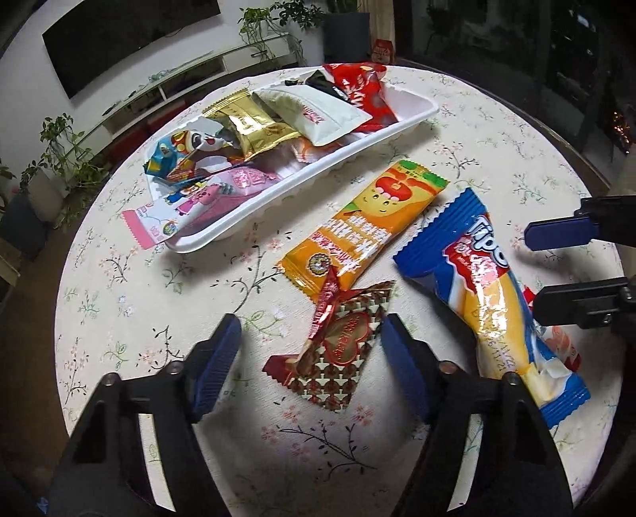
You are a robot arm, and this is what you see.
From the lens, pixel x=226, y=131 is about 0.177 m away.
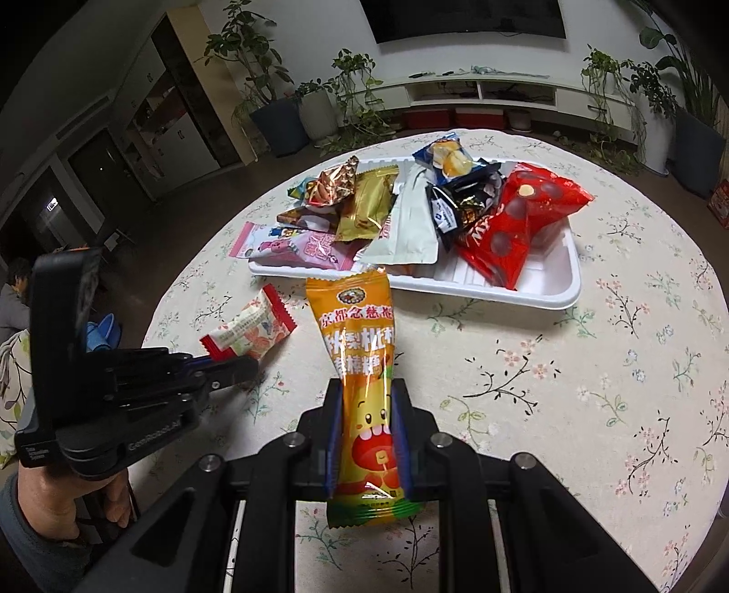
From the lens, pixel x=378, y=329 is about 0.128 m away.
